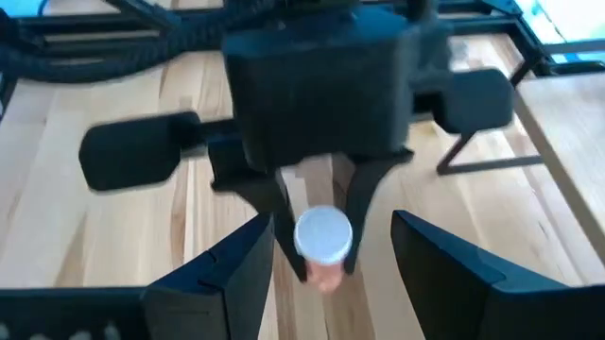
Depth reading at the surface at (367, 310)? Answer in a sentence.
It's roughly 11.5 inches from the lens.
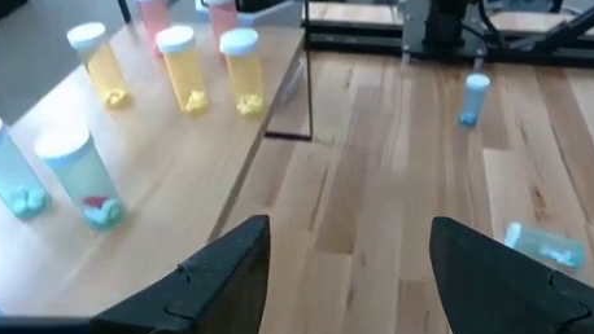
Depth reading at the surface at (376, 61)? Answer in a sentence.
It's roughly 25.4 inches from the lens.
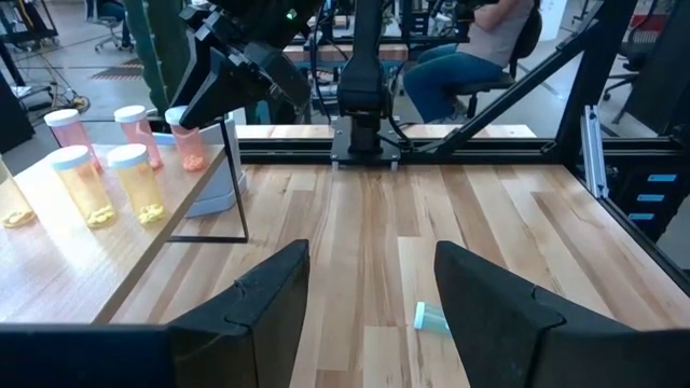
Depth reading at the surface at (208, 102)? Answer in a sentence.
It's roughly 12.7 inches from the lens.
